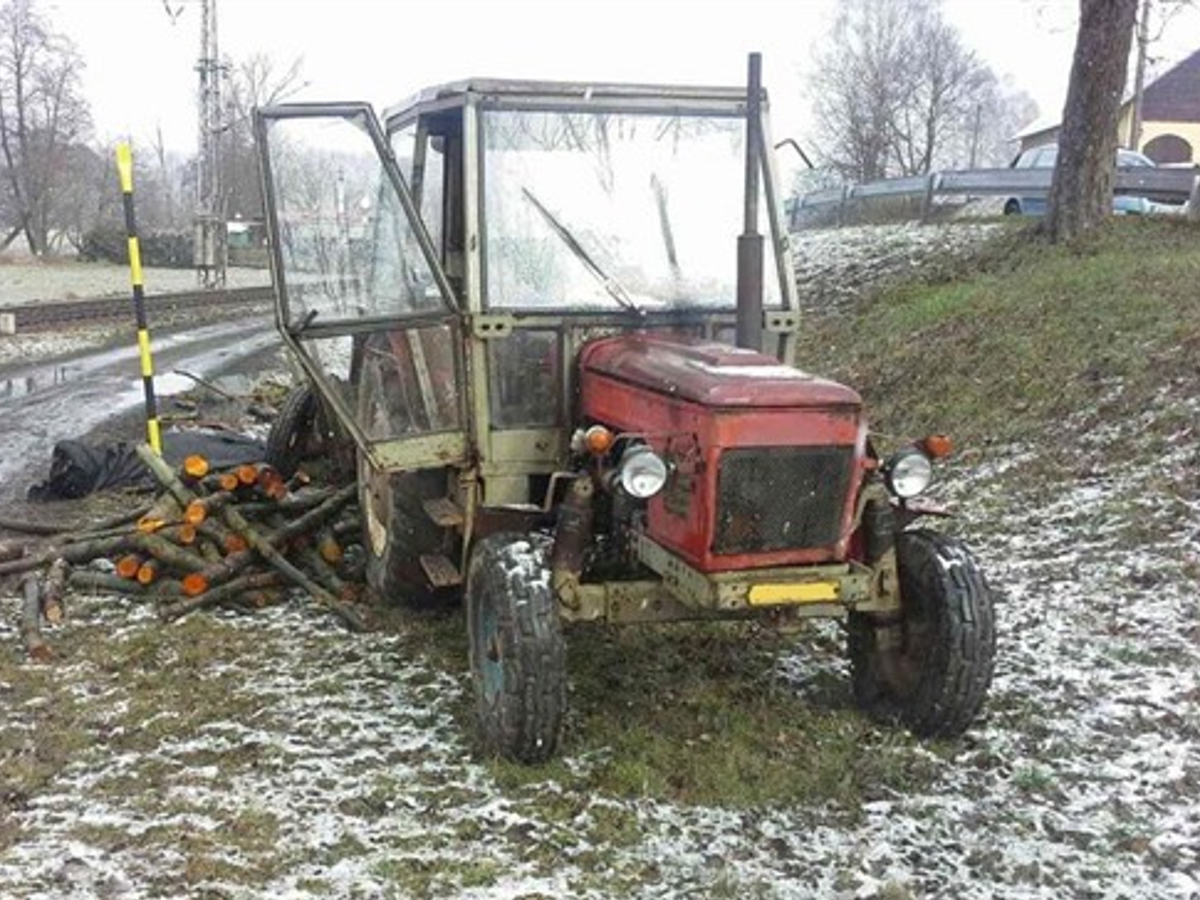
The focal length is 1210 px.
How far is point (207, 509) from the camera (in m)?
6.90
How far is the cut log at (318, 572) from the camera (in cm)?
679.7
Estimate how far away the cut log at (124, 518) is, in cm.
733.6
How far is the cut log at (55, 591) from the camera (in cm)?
640.2
